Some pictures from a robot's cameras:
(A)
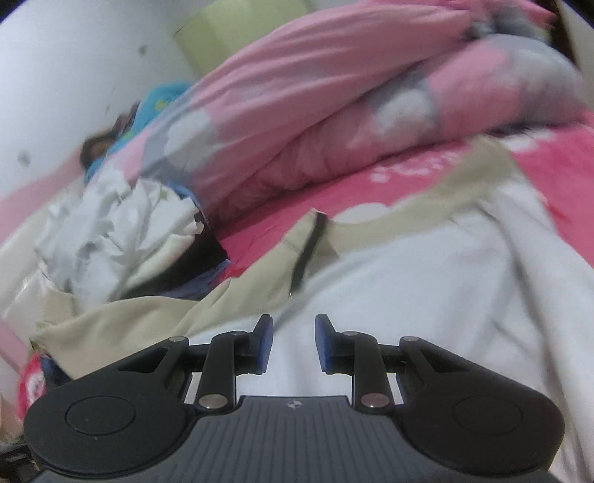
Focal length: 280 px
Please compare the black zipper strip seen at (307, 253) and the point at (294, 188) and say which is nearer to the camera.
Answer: The closer one is the black zipper strip seen at (307, 253).
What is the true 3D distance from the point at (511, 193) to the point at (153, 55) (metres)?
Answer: ~2.292 metres
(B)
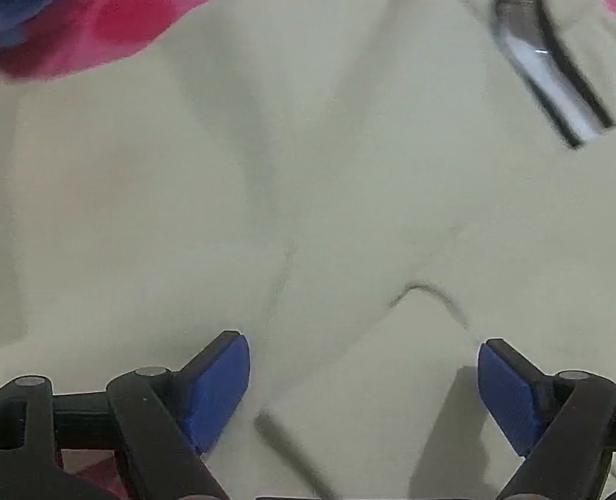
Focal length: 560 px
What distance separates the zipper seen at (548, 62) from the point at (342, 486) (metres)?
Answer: Straight line: 0.312 metres.
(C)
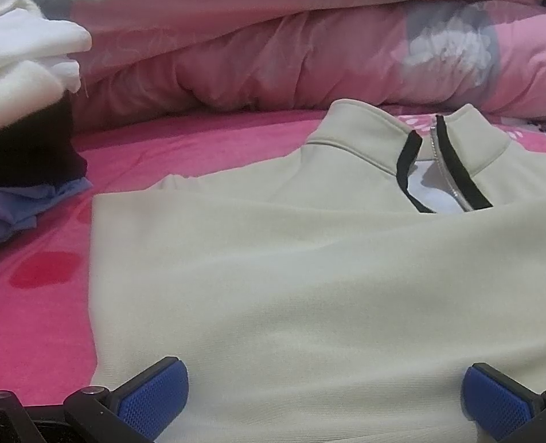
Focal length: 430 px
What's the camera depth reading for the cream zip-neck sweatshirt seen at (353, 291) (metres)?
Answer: Roughly 0.158 metres from the viewpoint.
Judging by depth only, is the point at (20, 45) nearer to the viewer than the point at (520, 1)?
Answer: yes
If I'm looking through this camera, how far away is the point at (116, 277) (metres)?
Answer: 0.185 metres or so.
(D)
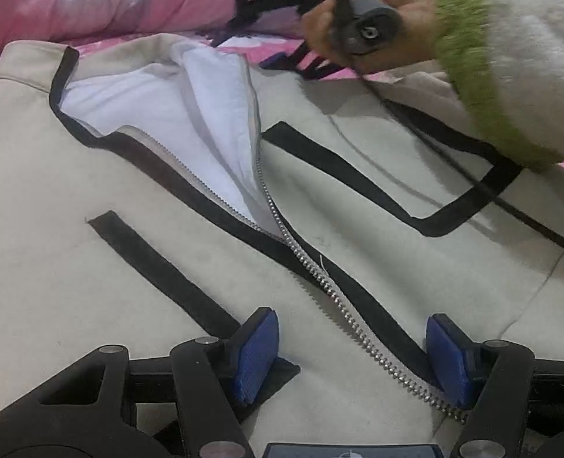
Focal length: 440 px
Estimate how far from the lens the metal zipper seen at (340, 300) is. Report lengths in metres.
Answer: Somewhere near 0.158 metres.
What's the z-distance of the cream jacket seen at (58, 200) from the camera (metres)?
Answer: The camera is 0.203 metres from the cream jacket seen at (58, 200).
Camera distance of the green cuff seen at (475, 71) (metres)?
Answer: 0.199 metres.
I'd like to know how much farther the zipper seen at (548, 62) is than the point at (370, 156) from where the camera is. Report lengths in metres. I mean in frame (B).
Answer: It's 0.113 metres farther away.
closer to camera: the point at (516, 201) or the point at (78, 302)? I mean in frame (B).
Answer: The point at (78, 302) is nearer the lens.
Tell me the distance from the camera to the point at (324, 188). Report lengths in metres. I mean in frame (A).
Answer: Depth: 0.538 metres.
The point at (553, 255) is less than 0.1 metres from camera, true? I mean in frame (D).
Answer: no
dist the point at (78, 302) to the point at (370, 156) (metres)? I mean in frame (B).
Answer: Looks like 0.125 metres.
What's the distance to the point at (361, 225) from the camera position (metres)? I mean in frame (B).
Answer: 0.197 metres, roughly.
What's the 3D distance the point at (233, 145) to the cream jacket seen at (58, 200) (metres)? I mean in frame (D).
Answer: About 0.103 metres, straight-line.
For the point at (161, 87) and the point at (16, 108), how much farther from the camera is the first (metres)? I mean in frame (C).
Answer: I'd say 0.236 metres.
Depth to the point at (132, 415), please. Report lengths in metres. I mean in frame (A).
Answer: I'd say 0.043 metres.
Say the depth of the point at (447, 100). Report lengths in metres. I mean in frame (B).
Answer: I'd say 0.257 metres.
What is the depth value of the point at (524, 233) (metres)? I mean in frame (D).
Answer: The point at (524, 233) sits about 0.199 metres away.
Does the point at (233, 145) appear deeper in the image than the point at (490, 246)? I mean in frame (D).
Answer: yes
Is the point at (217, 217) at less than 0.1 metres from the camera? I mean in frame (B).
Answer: no
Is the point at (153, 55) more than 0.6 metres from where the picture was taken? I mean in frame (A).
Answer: yes
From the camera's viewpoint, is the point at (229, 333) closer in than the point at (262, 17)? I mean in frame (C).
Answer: yes
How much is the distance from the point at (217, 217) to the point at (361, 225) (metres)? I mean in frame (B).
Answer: roughly 0.051 metres
